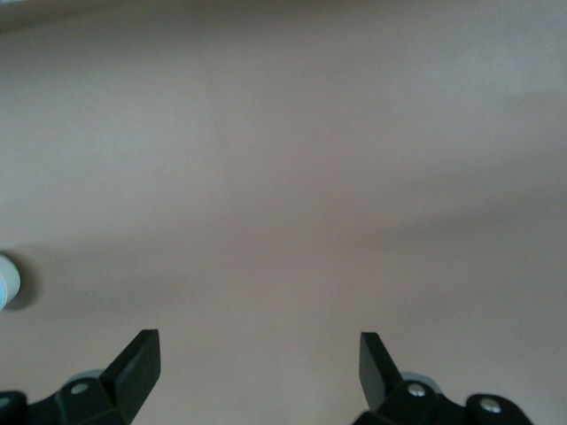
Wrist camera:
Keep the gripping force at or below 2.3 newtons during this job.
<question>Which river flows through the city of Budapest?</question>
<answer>The Danube</answer>
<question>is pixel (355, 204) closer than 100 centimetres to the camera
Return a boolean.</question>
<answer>True</answer>
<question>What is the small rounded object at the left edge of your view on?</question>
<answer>It is on a plain, pale greyish-beige surface.</answer>
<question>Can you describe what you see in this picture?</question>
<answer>Two black gripper fingers with metal screws reach in at the bottom over a plain pale surface, with a partly visible white and light blue rounded object at the left edge.</answer>
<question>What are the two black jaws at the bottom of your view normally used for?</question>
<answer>Gripping and holding things</answer>
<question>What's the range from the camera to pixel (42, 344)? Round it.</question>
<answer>Approximately 67 centimetres.</answer>
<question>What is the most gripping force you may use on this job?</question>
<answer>2.3 newtons</answer>
